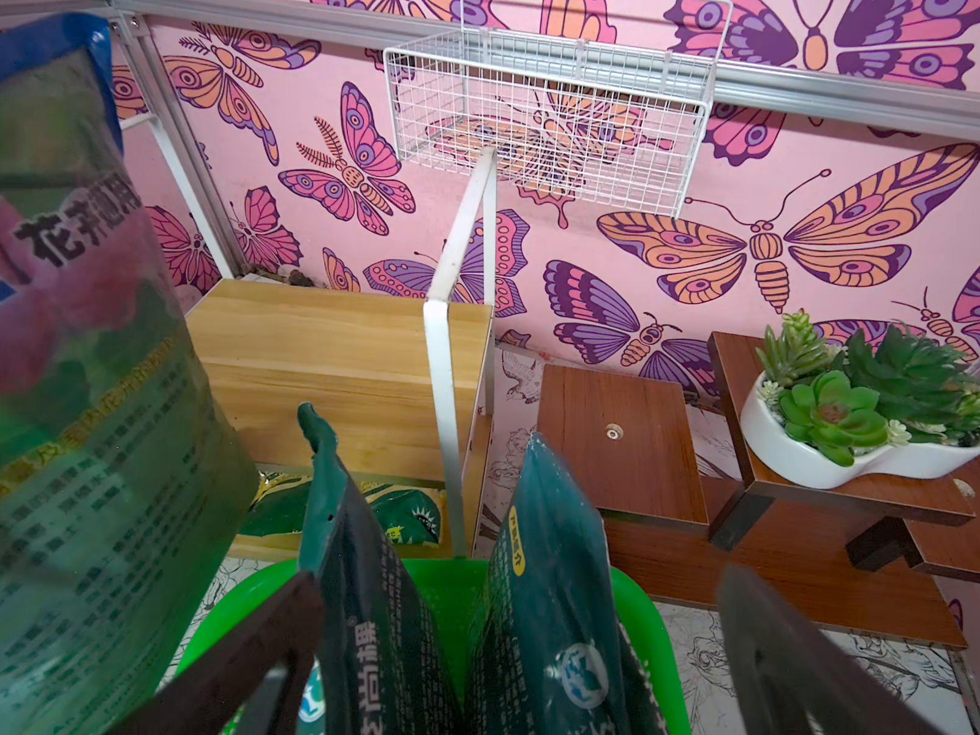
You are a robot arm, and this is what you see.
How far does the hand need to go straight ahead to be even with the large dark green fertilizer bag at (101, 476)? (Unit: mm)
61
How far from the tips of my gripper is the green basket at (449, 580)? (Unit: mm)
310
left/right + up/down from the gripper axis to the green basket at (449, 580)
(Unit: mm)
67 to the left; 240 down
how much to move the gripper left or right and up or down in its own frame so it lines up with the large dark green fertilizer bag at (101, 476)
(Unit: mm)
165 to the left; 22 down
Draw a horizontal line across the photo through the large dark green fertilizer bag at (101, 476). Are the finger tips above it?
no
